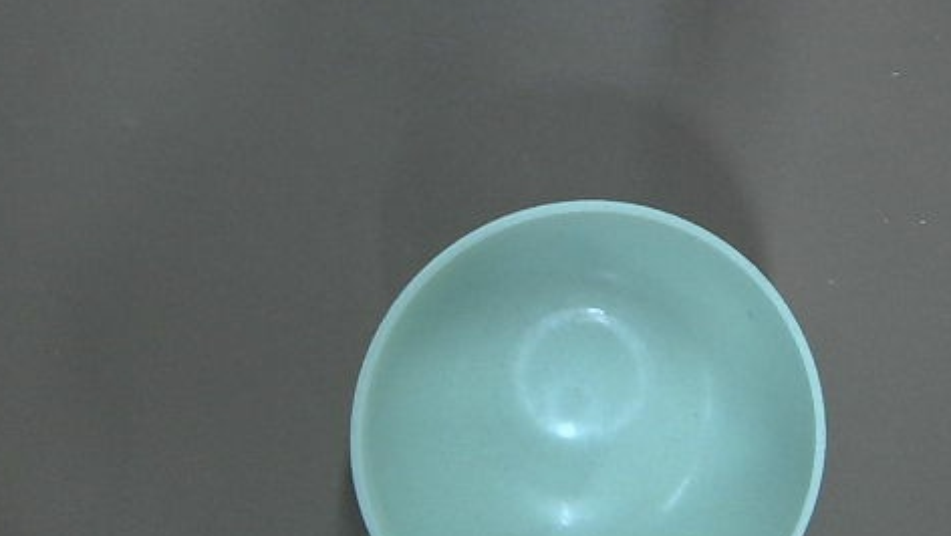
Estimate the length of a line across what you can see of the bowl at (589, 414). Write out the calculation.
Physical span ≈ 13.4 cm
Edges: (351, 423), (823, 423)
Span in the image = 823 - 351 = 472 px
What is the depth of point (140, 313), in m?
0.314
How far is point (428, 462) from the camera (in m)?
0.292
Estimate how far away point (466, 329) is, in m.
0.298
